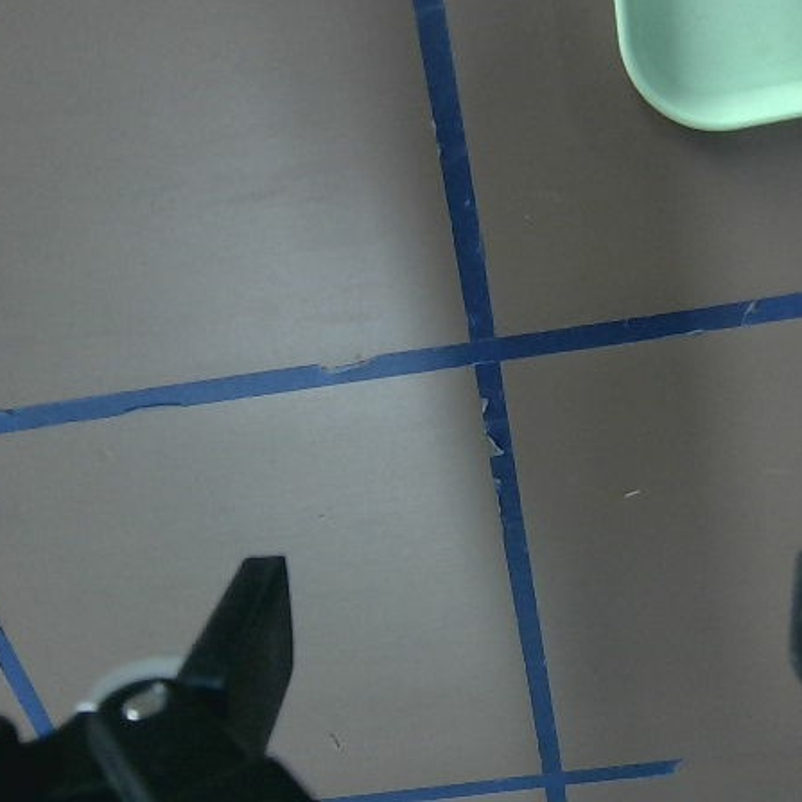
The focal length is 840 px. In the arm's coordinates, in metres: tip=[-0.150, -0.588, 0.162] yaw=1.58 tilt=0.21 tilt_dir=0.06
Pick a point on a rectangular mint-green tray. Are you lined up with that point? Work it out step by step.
Rectangular mint-green tray: at (741, 31)
Spot straight below the gripper: (513, 291)
Gap right in the image ≈ 0.075 m
Gap up in the image ≈ 0.087 m
Image right, in the arm's axes = (cos(yaw), sin(yaw)) = (cos(1.58), sin(1.58)) = (-0.009, 1.000)
Image up, in the arm's axes = (-sin(yaw), cos(yaw)) = (-1.000, -0.009)
Move = gap right × image right + gap up × image up = 0.075 × (-0.009, 1.000) + 0.087 × (-1.000, -0.009) = (-0.088, 0.074) m
Goal = tip + move = (-0.150, -0.588) + (-0.088, 0.074) = (-0.238, -0.514) m
Distance to move = √((-0.088)² + 0.074²) = 0.115 m
Lined up (within 0.02 m)? 0.115 ≥ 0.02, so no
